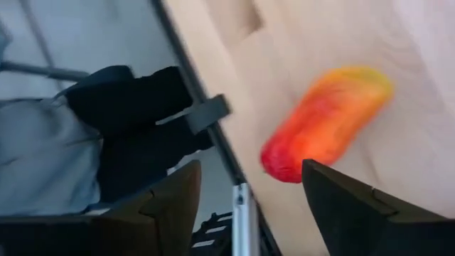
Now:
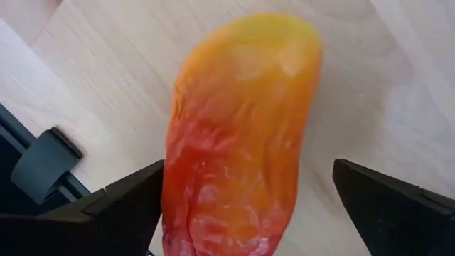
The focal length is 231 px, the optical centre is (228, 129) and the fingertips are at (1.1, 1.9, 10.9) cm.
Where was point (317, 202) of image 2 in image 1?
[360, 162]
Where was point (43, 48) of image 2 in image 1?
[233, 52]
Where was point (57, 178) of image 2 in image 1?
[212, 122]
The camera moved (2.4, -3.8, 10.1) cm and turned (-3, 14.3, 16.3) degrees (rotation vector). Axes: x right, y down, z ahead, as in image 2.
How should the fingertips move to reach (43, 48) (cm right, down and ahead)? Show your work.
Same point in image 1: (233, 52)
Lens distortion: small
Corrected for the turn = (233, 52) rotated by (3, -14.3, -16.3) degrees = (149, 45)
Shift in x = 149 - 43 = 106 px
Pixels from centre = 149 - 228 = -79 px
Depth = (focal length × move right - pixels from centre × move ahead) / shift = (231 × 2.4 - (-79) × 10.1) / 106 = (554.4 - (-797.9)) / 106 = 1352.3 / 106 = 12.8 cm
Right of the camera = (x - centre x) × depth / focal length = (43 - 228) × 12.8 / 231 = -10.3 cm
Down from the camera = (y - centre y) × depth / focal length = (48 - 129) × 12.8 / 231 = -4.5 cm
From the fingertips = (right, down, depth) - fingertips = (-10.3, -4.5, 12.8) - (1.1, 1.9, 10.9) = (-11.4, -6.4, 1.9) cm
Between the fingers? no
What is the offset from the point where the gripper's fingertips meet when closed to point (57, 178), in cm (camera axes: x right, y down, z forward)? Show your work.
Same point in image 1: (212, 122)
Lens distortion: small
Corrected for the turn = (212, 122) rotated by (3, -14.3, -16.3) degrees = (149, 123)
Shift in x = 149 - 57 = 92 px
Pixels from centre = 149 - 228 = -79 px
Depth = (focal length × move right - pixels from centre × move ahead) / shift = (231 × 2.4 - (-79) × 10.1) / 92 = (554.4 - (-797.9)) / 92 = 1352.3 / 92 = 14.7 cm
Right of the camera = (x - centre x) × depth / focal length = (57 - 228) × 14.7 / 231 = -10.9 cm
Down from the camera = (y - centre y) × depth / focal length = (178 - 129) × 14.7 / 231 = 3.1 cm
From the fingertips = (right, down, depth) - fingertips = (-10.9, 3.1, 14.7) - (1.1, 1.9, 10.9) = (-12.0, 1.2, 3.8) cm
Between the fingers? no
